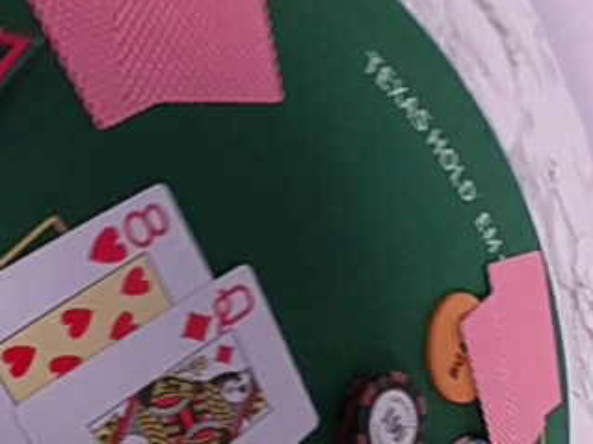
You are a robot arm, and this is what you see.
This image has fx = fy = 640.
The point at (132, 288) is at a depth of 17.9 cm.
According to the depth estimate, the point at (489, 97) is 33.5 cm from the camera.
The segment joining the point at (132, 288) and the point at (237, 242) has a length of 4.1 cm.
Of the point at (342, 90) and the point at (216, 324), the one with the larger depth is the point at (342, 90).
